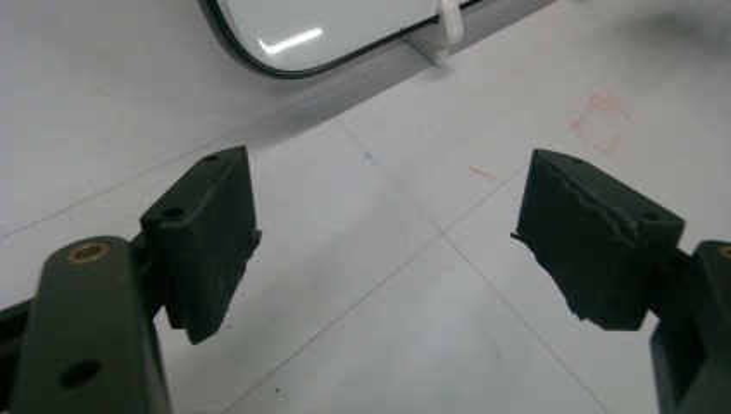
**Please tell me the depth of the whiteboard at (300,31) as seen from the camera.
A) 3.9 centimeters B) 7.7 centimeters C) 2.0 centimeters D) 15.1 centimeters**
D)

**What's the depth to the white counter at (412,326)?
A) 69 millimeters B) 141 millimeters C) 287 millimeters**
B)

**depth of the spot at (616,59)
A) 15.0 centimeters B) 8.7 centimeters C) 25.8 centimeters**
C)

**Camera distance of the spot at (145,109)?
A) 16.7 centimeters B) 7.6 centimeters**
A)

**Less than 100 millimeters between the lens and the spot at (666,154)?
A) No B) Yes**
A)

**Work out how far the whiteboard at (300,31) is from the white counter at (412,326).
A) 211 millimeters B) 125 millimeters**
B)

